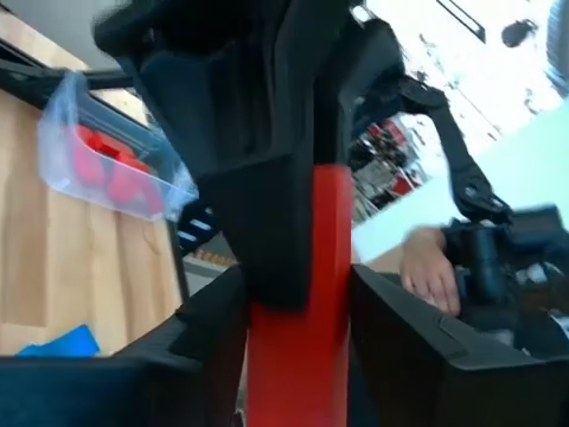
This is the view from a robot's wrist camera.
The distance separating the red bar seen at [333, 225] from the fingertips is 1.0 inches.
